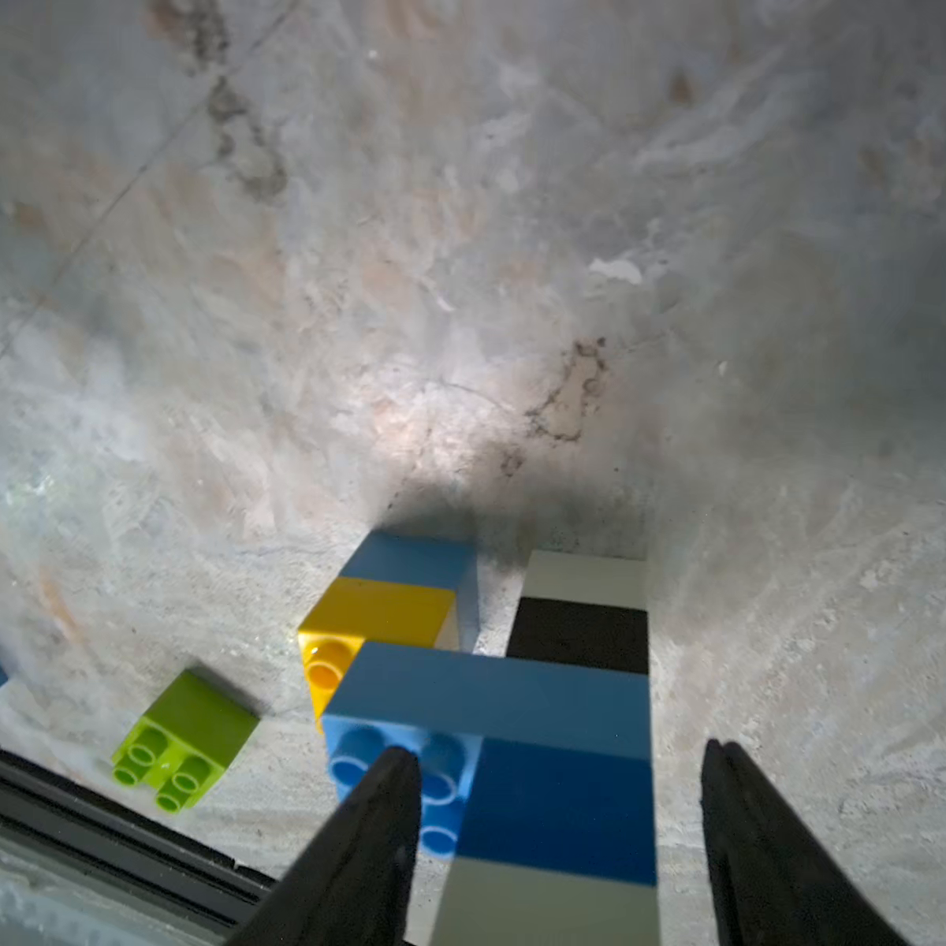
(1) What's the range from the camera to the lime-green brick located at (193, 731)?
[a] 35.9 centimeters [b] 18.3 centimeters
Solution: b
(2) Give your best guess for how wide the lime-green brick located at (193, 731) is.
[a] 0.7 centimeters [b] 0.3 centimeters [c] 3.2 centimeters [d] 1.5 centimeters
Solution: c
